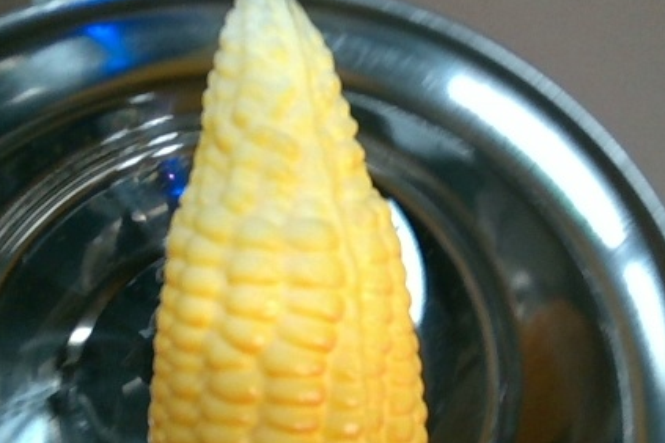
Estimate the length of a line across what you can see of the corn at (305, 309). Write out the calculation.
Actual size ≈ 4.0 cm
Opposite edges: (157, 309), (407, 309)
Size in the image = 407 − 157 = 250 px
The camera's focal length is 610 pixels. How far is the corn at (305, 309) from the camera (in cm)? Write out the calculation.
Depth = focal length × actual size / size in the image = 610 × 4.0 / 250 = 9.8 cm
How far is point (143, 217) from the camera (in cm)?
20.1
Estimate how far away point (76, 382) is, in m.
0.226
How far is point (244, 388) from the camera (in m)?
0.089
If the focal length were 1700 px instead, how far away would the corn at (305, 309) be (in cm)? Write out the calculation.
Depth = focal length × actual size / size in the image = 1700 × 4.0 / 250 = 27.2 cm
